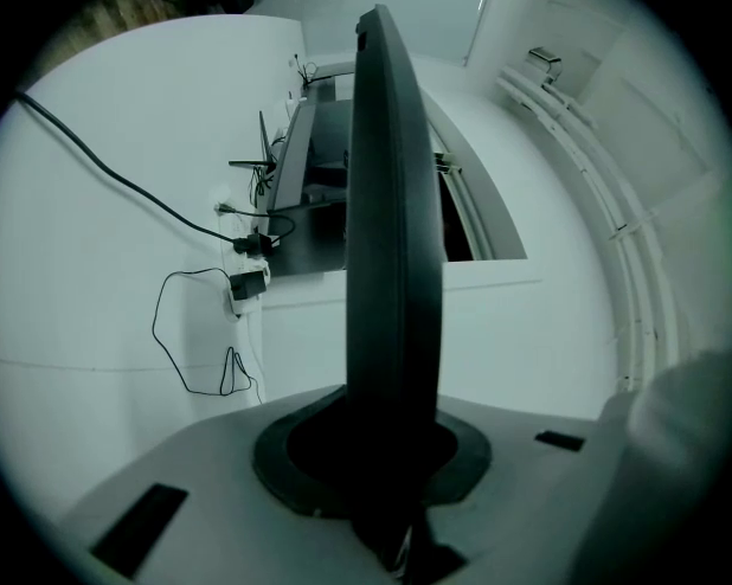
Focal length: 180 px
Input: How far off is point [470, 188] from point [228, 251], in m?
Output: about 1.227 m
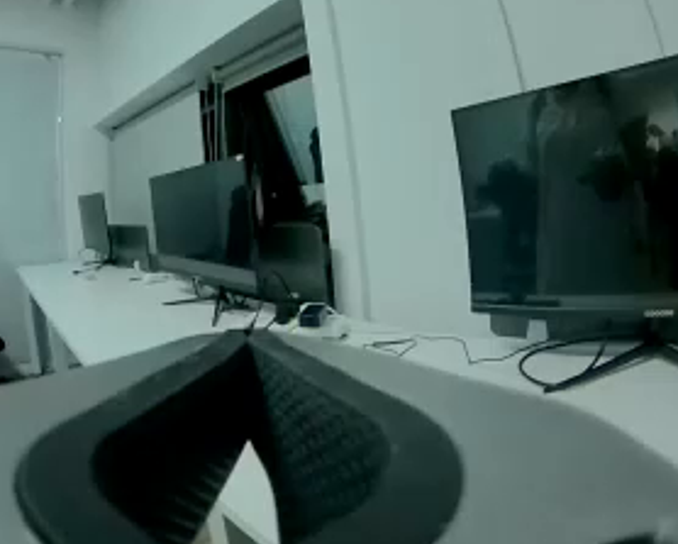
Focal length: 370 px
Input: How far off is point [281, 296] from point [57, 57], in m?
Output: about 2.647 m
